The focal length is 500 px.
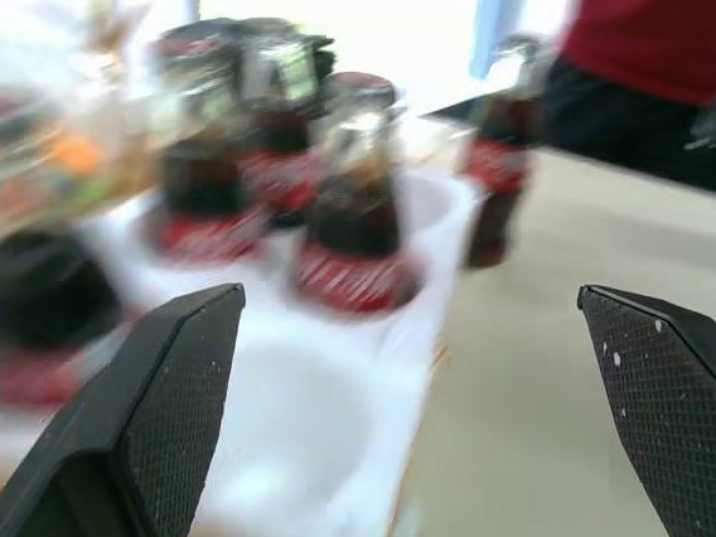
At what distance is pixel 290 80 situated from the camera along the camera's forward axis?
275 millimetres

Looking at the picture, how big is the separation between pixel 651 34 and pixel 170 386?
1.04 meters

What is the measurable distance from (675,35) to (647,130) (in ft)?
0.53

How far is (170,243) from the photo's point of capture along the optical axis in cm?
22.5

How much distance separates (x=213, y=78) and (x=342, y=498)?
0.584 feet

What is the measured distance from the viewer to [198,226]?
0.729ft

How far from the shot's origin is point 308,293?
21.3 cm

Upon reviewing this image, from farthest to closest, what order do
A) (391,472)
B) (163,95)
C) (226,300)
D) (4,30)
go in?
(4,30) > (163,95) > (391,472) > (226,300)

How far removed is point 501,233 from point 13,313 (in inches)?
12.64

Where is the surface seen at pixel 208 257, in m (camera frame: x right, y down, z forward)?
(-0.067, -0.005, 0.226)

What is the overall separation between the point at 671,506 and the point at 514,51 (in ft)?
1.07

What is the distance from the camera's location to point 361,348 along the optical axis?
0.651 feet

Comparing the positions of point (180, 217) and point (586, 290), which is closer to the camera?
point (586, 290)

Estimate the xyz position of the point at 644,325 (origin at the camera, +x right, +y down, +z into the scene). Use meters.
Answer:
(0.047, 0.009, 0.079)

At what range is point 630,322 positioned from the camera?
0.08 m

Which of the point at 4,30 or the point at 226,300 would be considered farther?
the point at 4,30

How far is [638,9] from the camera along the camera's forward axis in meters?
0.84

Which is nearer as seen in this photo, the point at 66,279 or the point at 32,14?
the point at 66,279

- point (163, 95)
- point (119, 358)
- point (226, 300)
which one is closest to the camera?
point (119, 358)

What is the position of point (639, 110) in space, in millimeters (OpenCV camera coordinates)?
(505, -285, 871)

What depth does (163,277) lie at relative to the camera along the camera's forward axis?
0.22 m

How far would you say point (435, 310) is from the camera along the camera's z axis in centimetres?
22.1
